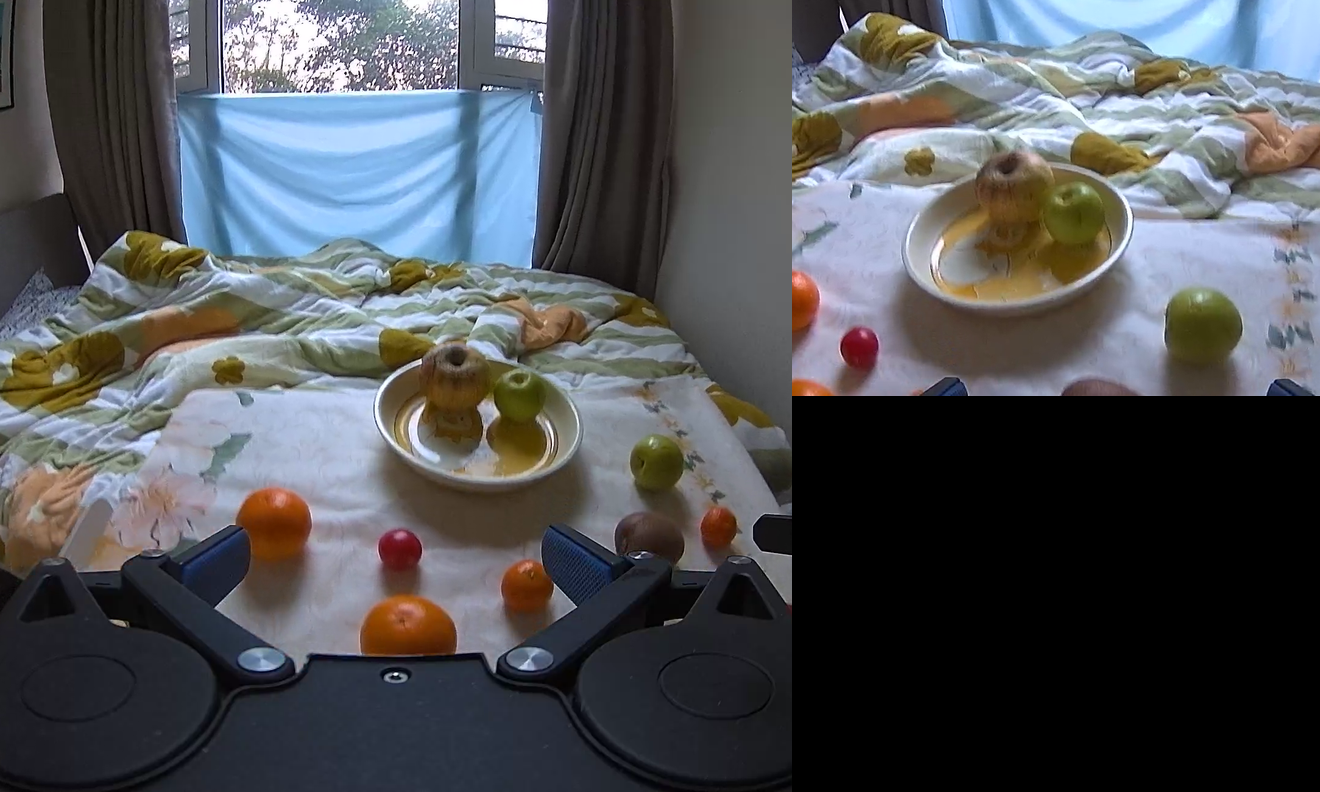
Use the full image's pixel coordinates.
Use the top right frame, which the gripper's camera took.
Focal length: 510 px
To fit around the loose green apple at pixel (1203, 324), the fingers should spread 5.2 centimetres.
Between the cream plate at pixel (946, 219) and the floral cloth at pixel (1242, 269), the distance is 27.7 centimetres.
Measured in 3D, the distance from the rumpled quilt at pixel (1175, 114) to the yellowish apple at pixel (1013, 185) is 71.5 centimetres.
